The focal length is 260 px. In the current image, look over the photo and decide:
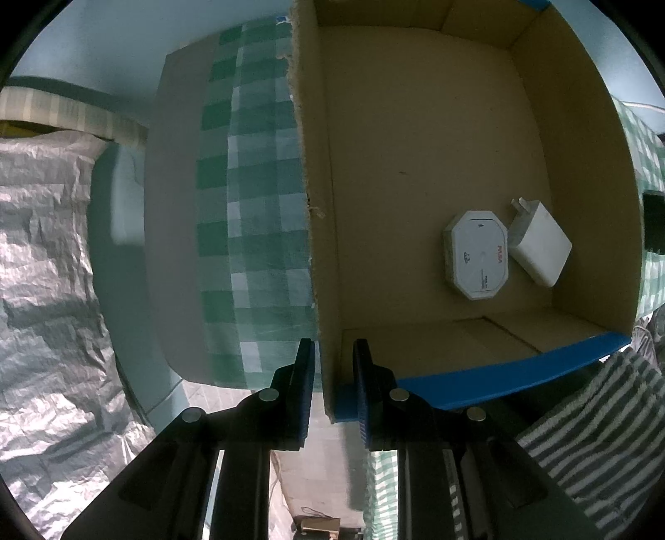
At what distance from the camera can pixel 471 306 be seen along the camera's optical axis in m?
0.20

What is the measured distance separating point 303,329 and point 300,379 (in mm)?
119

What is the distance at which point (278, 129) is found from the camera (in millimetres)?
189

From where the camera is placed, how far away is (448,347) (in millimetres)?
153

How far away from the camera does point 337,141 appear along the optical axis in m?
0.19

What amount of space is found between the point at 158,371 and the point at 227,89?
48.5 centimetres

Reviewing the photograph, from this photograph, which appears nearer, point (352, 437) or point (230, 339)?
point (230, 339)

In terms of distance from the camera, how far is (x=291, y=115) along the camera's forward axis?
0.19 meters

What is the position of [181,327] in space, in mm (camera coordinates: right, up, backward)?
(-147, -47, -221)

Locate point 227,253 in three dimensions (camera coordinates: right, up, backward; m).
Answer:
(-0.087, 0.023, -0.207)

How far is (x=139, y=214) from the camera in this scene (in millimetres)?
405

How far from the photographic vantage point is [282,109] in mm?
186

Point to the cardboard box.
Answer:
[322,249]

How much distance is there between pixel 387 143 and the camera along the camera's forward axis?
188 millimetres

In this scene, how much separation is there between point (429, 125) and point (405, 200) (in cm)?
7.7

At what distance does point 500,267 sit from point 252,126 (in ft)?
0.80

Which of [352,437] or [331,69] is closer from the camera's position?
[331,69]
